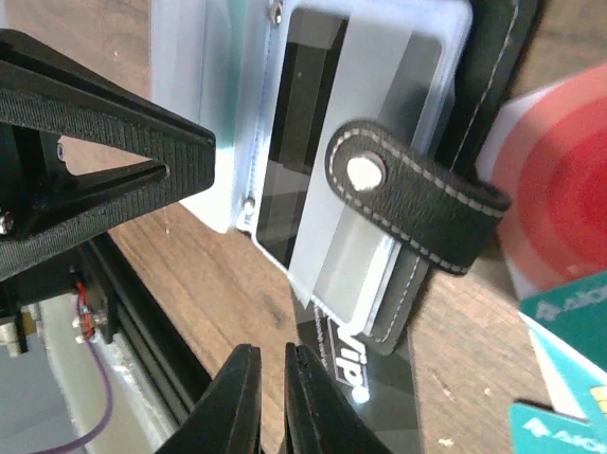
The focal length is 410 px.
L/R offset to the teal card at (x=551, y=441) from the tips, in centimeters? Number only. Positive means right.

+6.7

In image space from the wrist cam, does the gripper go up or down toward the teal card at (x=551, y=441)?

down

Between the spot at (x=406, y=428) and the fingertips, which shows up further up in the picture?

the fingertips

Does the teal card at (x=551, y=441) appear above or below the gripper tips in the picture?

below

